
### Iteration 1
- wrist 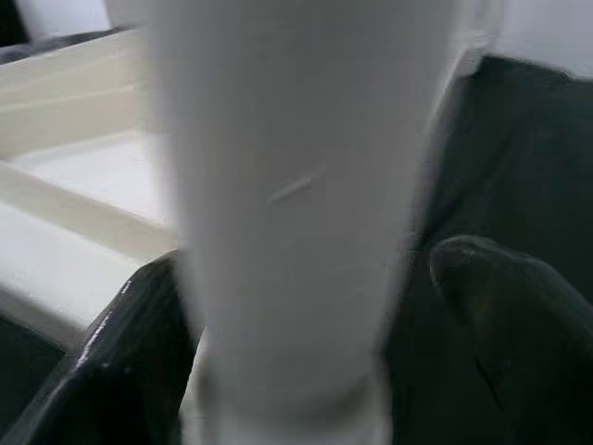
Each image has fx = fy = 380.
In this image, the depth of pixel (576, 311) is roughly 0.061 m.

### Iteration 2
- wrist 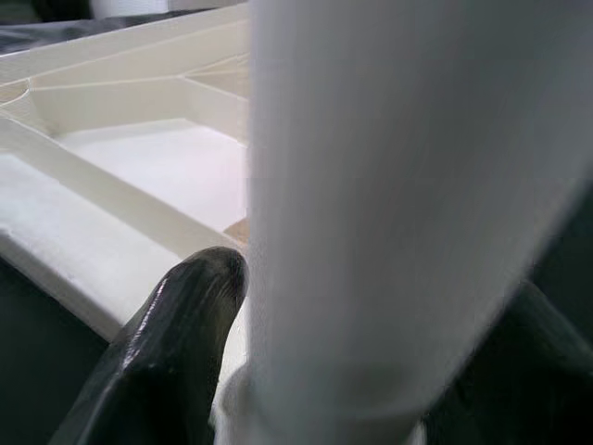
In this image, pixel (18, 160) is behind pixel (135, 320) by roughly 0.115 m.

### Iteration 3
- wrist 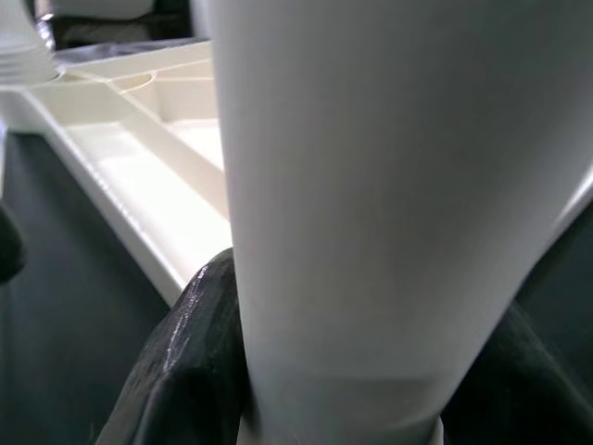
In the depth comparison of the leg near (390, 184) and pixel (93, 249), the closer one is the leg near (390, 184).

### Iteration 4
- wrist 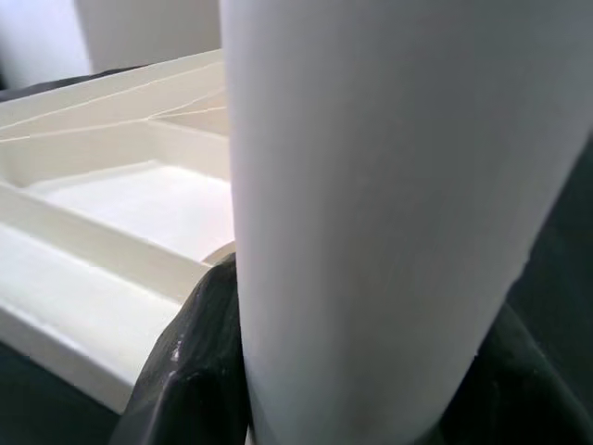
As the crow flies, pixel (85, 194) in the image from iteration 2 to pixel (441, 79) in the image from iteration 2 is 0.161 m.
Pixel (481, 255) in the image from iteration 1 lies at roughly 0.085 m from the camera.

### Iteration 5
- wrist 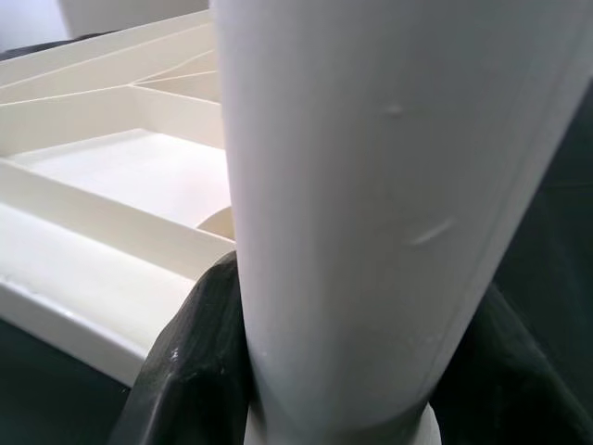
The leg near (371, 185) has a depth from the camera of 0.052 m.
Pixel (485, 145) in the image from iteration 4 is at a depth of 0.047 m.
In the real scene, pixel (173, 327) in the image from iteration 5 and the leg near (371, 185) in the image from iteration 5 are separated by 0.039 m, point to point.
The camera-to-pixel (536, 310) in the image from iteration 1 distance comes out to 0.065 m.
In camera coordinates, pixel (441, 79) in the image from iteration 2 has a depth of 0.044 m.
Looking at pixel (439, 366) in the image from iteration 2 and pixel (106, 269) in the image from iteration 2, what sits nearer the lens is pixel (439, 366) in the image from iteration 2.
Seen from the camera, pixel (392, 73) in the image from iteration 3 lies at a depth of 0.043 m.
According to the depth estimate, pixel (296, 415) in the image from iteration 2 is 0.067 m from the camera.
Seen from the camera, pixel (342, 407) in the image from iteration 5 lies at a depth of 0.058 m.
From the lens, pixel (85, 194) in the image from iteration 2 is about 0.163 m away.
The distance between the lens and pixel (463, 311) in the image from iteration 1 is 0.087 m.
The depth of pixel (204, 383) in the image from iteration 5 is 0.055 m.
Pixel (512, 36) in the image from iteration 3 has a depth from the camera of 0.039 m.
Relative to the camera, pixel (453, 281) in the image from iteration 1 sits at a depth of 0.083 m.
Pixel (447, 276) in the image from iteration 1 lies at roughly 0.085 m from the camera.
